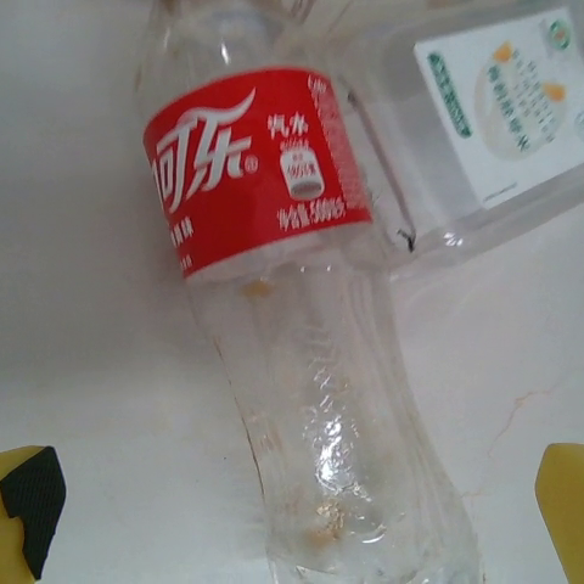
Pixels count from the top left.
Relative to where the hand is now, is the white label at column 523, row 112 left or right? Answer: right
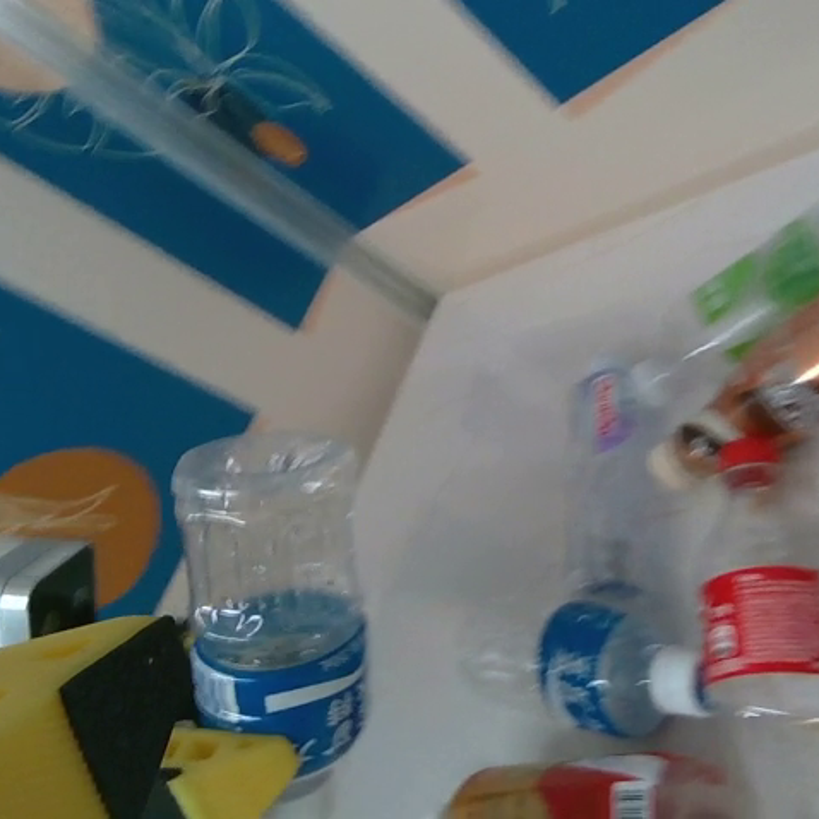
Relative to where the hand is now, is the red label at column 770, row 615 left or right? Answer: right
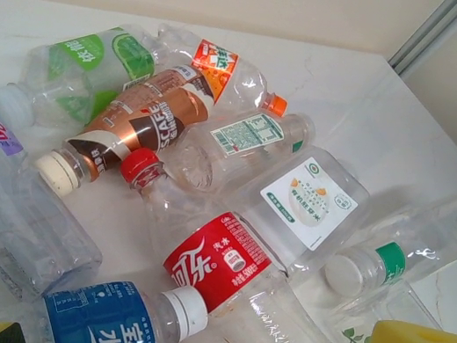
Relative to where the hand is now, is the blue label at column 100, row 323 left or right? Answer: left
